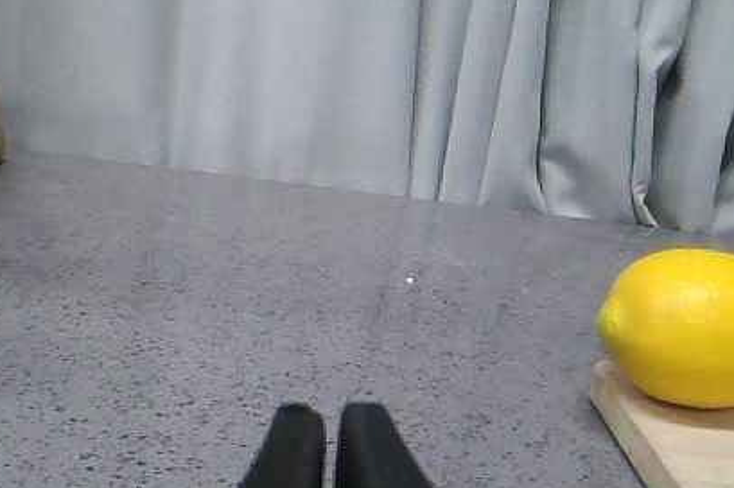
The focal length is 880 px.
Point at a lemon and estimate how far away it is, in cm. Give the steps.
Location: (704, 327)
Edge pixels: (689, 406), (720, 251)
Size in the image = sqrt((720 - 689)^2 + (406 - 251)^2) = 158 px
True size: about 6.5 cm
Distance = focal length * true size / size in the image = 880 * 6.5 / 158 = 36.2 cm
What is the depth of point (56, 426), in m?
0.334
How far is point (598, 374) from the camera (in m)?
0.400
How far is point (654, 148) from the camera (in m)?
0.731
